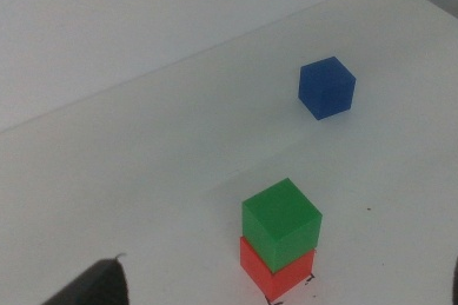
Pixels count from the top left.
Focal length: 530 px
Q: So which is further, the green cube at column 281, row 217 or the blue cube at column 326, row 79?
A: That would be the blue cube.
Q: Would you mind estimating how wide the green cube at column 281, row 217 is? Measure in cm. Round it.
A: Approximately 7 centimetres.
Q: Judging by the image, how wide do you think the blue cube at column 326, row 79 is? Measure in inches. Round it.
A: I'd estimate 3 inches.
